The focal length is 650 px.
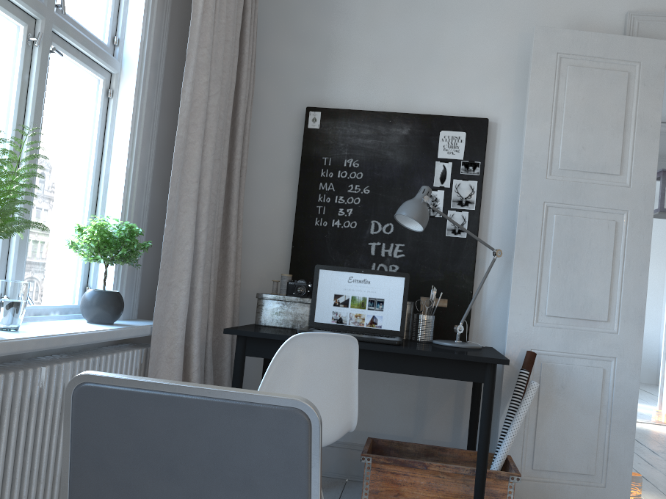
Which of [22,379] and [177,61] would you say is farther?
[177,61]

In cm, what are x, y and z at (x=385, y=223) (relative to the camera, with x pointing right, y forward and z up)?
(27, 335, 13)

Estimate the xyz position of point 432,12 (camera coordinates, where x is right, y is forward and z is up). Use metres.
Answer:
(0.53, 3.46, 1.25)

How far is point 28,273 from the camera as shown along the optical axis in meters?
2.29

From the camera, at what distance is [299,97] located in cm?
352

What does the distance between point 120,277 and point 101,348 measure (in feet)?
1.05

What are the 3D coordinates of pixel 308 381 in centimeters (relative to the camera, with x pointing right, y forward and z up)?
(-8, 212, -43)

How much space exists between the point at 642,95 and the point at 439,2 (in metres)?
1.13

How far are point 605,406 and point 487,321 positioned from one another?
68cm

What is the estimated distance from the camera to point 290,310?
307cm

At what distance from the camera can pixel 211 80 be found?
2.84 metres

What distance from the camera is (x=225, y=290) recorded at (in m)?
3.16

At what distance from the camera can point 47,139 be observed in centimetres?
234

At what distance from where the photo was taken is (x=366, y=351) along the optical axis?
2.65 metres

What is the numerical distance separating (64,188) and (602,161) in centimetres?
243

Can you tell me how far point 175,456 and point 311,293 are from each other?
80.1 inches

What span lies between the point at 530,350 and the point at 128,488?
242 cm

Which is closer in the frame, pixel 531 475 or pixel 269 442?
pixel 269 442

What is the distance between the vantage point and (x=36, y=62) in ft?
7.11

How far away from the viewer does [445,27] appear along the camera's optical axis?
3442 mm

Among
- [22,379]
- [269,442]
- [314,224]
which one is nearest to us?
[269,442]

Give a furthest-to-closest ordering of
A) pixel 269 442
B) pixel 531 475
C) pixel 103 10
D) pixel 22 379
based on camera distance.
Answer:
pixel 531 475, pixel 103 10, pixel 22 379, pixel 269 442

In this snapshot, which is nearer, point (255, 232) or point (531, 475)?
point (531, 475)
